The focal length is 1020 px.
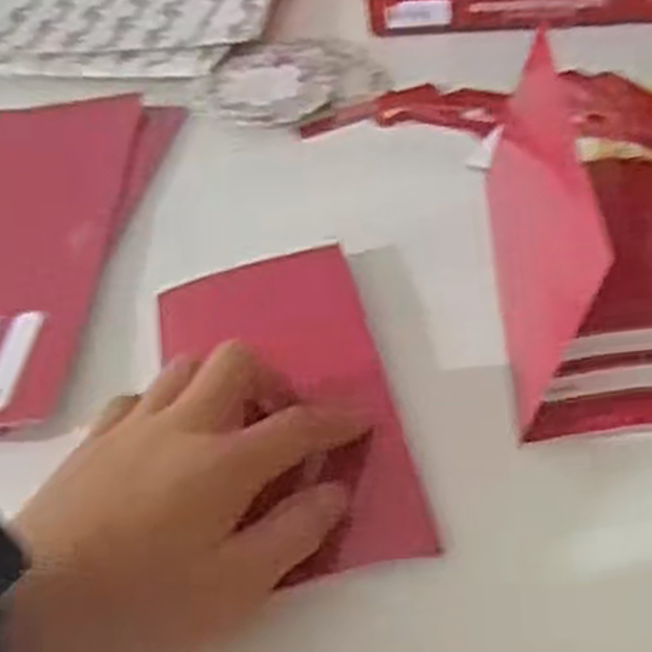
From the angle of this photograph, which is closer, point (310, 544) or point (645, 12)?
point (310, 544)

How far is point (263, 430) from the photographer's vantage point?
322 mm

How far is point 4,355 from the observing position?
425mm

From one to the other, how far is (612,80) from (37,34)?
13.83 inches

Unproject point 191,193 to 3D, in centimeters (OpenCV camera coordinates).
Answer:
(-6.6, -6.5, 50.5)

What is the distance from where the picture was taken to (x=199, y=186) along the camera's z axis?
509 millimetres

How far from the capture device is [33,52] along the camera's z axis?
630 mm

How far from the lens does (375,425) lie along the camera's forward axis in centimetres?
37.0

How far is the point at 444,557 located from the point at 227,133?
295 millimetres

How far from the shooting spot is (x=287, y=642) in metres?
0.304

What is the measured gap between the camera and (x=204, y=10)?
64.8cm

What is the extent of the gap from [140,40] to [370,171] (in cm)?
20.3

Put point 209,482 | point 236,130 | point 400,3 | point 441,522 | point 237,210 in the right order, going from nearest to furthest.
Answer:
point 209,482 → point 441,522 → point 237,210 → point 236,130 → point 400,3

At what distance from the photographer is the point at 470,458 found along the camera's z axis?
0.356 meters

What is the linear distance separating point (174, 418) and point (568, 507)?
13.3 cm

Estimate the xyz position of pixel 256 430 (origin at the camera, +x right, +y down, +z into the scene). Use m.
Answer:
(-0.022, 0.033, 0.321)

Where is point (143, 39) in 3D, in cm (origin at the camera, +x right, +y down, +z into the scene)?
(-11.1, -17.5, 63.0)

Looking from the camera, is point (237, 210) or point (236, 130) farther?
point (236, 130)

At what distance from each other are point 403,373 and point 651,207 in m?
0.147

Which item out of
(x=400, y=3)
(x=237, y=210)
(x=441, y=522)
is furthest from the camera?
(x=400, y=3)

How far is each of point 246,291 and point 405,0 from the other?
26.4cm

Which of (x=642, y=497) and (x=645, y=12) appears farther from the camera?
(x=645, y=12)

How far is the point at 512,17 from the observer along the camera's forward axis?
24.11 inches
